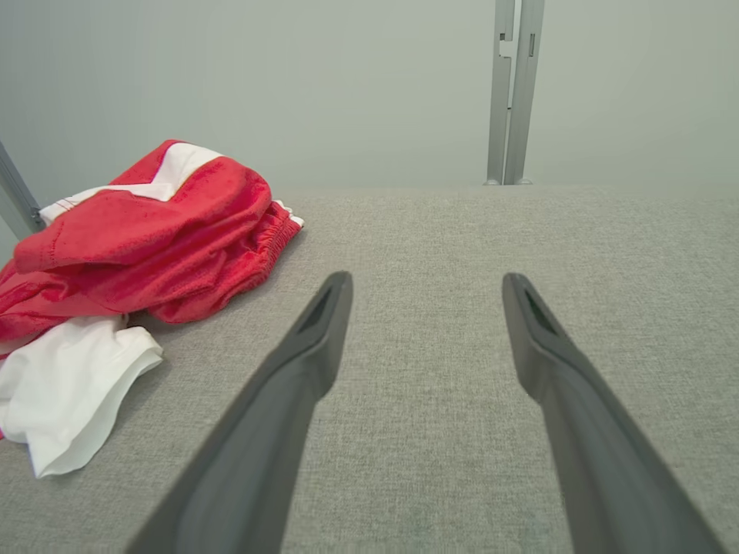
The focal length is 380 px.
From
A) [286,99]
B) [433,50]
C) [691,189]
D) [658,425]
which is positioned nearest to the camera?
[658,425]

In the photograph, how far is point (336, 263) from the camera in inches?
12.56

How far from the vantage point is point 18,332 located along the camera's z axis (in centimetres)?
24.8

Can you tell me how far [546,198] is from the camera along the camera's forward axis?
0.38m

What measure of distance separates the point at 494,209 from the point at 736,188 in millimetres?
287

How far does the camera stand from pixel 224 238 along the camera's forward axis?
283mm

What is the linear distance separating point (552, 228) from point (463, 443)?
0.22 meters

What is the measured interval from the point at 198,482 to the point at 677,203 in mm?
452

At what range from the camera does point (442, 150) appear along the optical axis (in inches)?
28.48

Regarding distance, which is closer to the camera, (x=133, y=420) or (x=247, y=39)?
(x=133, y=420)

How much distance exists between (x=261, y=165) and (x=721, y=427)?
79.7cm

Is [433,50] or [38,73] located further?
[38,73]

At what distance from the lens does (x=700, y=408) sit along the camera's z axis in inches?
6.83

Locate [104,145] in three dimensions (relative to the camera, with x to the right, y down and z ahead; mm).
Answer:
(-533, -268, 800)

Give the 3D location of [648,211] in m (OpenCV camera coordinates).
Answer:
(0.271, -0.063, 0.330)

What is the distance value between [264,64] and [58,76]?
39.4cm

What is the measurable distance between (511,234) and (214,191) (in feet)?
0.81

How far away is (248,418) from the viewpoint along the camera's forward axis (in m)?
0.07

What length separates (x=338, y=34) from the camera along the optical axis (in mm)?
629

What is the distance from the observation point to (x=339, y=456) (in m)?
0.19

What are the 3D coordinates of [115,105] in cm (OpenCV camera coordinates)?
(-48.2, -32.8, 74.8)

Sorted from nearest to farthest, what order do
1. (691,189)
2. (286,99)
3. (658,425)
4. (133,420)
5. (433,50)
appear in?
1. (658,425)
2. (133,420)
3. (691,189)
4. (433,50)
5. (286,99)

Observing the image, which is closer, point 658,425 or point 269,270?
point 658,425
